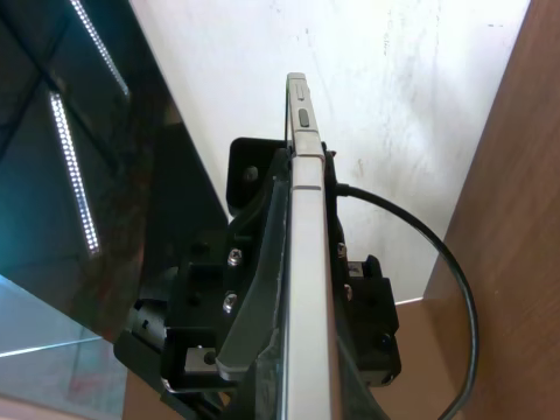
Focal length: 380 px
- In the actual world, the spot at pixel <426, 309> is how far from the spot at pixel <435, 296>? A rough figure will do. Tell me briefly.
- 11 cm
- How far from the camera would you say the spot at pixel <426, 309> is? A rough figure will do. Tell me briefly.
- Roughly 91 cm from the viewpoint.
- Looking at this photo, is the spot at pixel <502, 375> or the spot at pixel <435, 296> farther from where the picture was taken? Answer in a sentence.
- The spot at pixel <435, 296> is farther.
